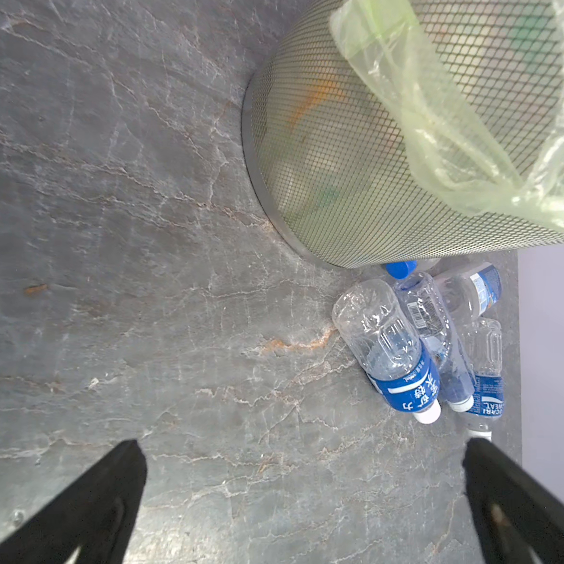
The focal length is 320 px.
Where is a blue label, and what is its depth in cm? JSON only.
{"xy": [411, 393], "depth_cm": 30.9}
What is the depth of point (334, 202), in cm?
23.8
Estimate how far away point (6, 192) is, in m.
0.172
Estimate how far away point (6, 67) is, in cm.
17.8
